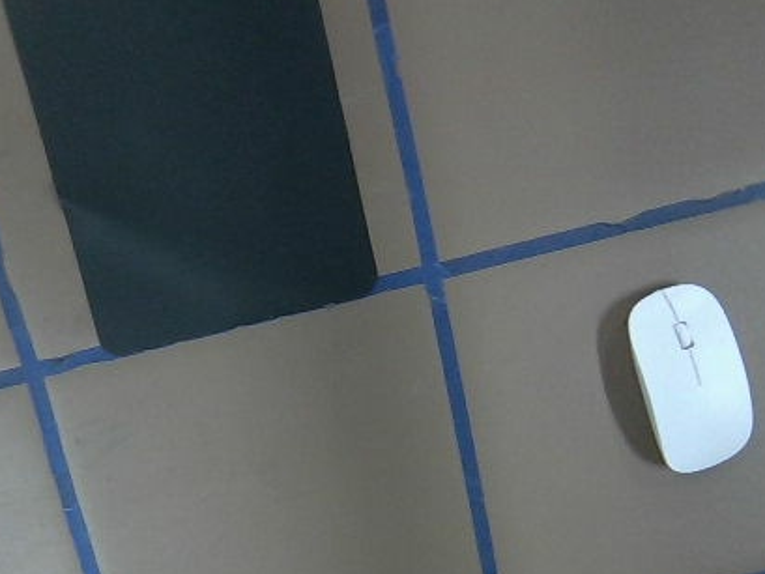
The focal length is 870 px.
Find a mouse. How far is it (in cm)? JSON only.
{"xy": [687, 358], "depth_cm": 50.2}
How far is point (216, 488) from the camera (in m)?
0.52
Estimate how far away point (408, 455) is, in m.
0.53
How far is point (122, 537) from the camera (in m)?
0.53
